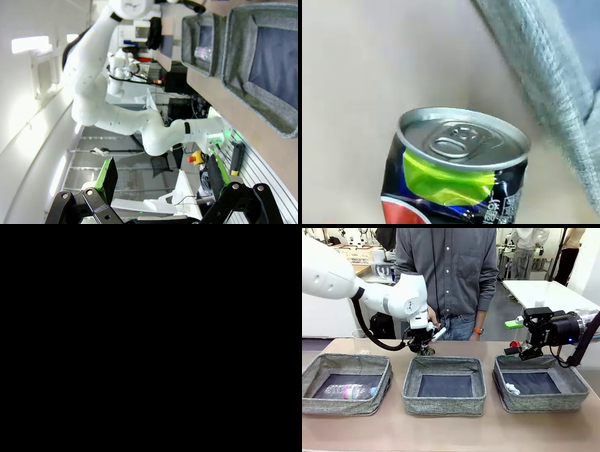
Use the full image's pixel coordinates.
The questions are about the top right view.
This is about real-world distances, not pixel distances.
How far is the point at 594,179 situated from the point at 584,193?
0.348 feet

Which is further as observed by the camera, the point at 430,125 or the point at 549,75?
the point at 430,125

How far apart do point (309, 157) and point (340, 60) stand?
0.08 m

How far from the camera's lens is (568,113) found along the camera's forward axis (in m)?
0.10

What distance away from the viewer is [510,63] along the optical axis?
6.76 inches

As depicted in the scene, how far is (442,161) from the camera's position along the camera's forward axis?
99 millimetres

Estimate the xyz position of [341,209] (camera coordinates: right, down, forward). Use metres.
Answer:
(-0.084, 0.074, 0.210)

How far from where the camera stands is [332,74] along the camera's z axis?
178mm

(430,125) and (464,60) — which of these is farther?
(464,60)

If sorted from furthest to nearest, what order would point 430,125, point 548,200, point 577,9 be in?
point 548,200
point 577,9
point 430,125

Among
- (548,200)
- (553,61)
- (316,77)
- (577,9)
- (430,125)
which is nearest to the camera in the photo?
(553,61)

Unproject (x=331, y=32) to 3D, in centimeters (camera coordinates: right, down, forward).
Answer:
(-7.2, -5.0, 16.9)

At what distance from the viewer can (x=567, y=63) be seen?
6.44 inches

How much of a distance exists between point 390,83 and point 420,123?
0.214 ft

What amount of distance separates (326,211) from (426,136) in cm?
14.8

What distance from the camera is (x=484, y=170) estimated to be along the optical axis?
97 mm

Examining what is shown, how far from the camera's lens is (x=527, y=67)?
0.17 meters

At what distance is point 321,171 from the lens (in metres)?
0.20

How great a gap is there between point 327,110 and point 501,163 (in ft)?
0.43

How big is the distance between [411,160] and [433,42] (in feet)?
0.29

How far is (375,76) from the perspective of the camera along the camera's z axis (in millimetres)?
177

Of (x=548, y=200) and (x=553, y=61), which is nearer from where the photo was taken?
(x=553, y=61)

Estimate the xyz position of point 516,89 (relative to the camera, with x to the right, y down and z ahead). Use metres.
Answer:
(0.039, -0.014, 0.177)
